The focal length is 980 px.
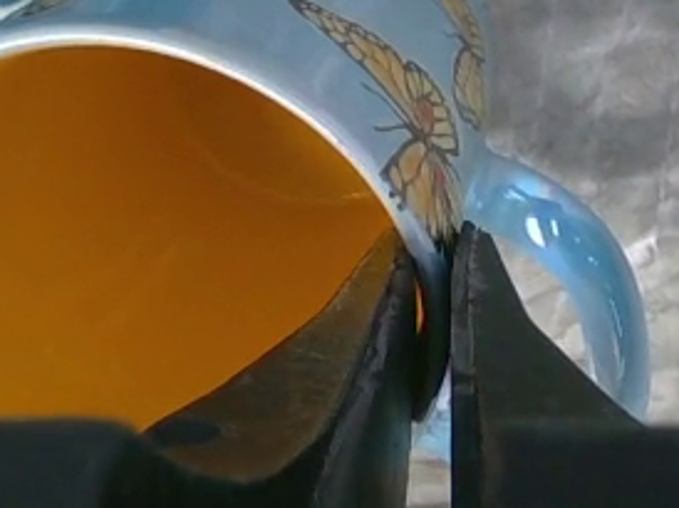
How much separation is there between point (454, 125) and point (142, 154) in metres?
0.077

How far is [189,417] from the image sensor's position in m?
0.083

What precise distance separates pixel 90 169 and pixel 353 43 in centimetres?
7.0

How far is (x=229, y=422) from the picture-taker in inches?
3.22

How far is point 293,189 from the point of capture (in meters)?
0.229

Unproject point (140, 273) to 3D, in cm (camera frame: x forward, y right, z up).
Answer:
(19.6, -3.8, -0.3)

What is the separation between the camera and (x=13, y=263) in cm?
17.5

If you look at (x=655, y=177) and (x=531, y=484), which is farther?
(x=655, y=177)

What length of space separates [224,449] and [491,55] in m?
0.174

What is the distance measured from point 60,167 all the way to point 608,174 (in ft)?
0.425

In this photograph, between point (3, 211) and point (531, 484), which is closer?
point (531, 484)

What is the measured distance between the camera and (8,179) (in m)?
0.173

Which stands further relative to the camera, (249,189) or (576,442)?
(249,189)

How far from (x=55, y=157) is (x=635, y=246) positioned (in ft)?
0.471

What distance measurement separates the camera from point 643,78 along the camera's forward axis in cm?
22.5

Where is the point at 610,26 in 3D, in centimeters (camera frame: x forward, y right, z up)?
(22.0, 6.4, 5.3)

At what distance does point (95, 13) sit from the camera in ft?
0.433

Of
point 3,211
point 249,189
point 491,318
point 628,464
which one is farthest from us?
point 249,189

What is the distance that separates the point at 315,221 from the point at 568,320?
0.080 m

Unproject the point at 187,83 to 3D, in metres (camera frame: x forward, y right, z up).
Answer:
(0.216, -0.033, 0.038)

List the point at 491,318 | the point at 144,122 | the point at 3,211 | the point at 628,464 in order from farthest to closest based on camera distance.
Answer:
the point at 144,122
the point at 3,211
the point at 491,318
the point at 628,464

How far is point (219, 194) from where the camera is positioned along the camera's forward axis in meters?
0.221

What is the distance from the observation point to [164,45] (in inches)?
4.94
